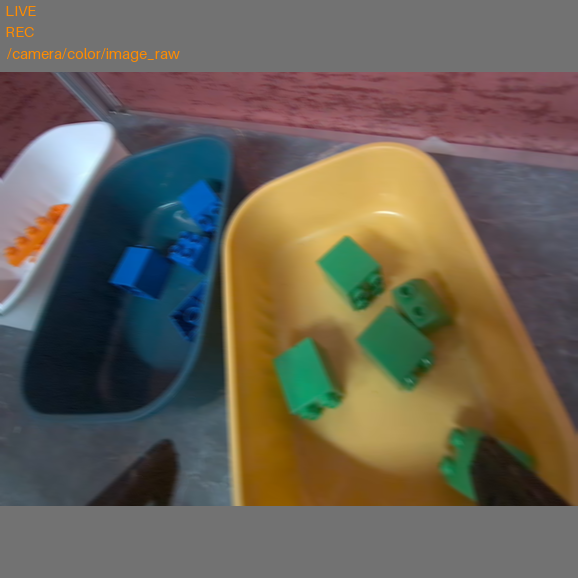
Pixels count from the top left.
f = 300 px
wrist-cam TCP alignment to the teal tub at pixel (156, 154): Left 16.4 cm / up 5.9 cm
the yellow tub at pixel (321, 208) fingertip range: 20.6 cm
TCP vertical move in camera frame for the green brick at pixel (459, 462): Down
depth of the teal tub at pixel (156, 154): 31.2 cm
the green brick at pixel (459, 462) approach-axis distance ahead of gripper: 4.5 cm
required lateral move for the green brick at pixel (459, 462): Right
